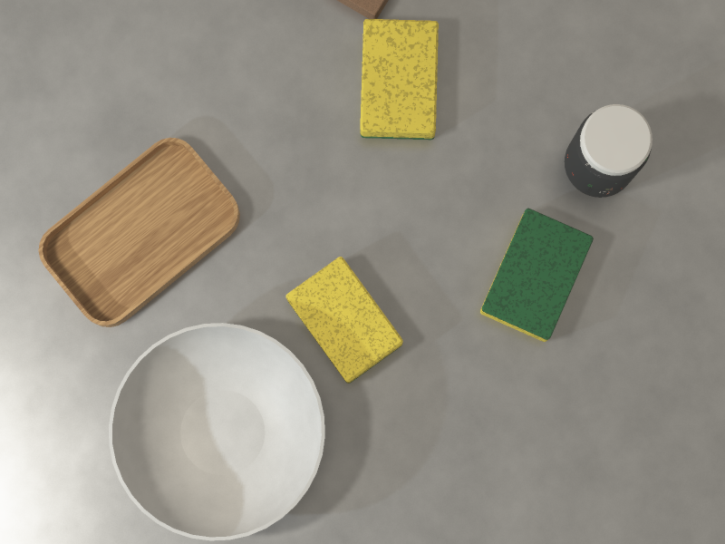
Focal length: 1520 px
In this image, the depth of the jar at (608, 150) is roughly 128 cm.
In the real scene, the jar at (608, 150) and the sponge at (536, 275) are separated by 13 cm, point to point.
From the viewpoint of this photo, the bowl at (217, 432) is 136 cm away.
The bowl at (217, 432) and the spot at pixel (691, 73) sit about 54 cm from each other.
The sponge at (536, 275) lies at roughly 135 cm from the camera.
